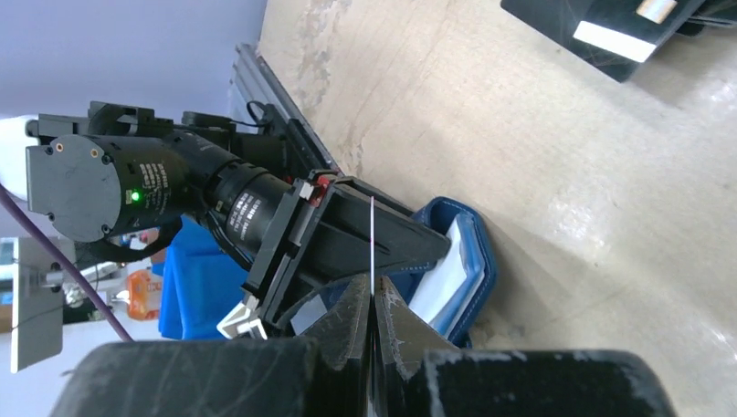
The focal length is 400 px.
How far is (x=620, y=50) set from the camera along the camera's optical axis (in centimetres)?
16.0

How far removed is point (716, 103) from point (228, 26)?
665 millimetres

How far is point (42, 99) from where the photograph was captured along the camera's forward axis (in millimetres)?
598

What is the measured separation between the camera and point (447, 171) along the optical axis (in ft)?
0.930

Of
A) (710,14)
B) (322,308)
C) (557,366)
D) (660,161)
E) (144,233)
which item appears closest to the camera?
(557,366)

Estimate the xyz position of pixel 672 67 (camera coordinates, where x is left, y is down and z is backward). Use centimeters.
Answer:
(-13.2, -6.2, -16.8)

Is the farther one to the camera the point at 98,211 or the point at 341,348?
the point at 98,211

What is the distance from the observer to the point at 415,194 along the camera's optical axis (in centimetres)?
31.2

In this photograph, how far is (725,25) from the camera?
152 mm

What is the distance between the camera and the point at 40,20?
543mm

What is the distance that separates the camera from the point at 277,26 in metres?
0.556

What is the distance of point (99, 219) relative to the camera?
20.0 cm

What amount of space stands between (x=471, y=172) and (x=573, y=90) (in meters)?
0.080

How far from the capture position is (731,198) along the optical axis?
152mm

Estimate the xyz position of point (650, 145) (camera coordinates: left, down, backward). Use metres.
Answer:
(-0.128, -0.029, -0.175)

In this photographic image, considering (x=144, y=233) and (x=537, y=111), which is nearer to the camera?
(x=537, y=111)

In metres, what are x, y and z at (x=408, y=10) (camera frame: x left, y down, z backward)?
(-0.032, -0.158, -0.318)

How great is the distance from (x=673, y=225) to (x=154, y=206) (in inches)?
10.07

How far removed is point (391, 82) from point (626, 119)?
0.644 ft

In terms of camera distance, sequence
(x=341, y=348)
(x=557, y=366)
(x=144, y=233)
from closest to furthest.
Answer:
(x=557, y=366), (x=341, y=348), (x=144, y=233)

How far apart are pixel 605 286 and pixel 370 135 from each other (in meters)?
0.234

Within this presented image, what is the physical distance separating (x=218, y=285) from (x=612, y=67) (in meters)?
0.547
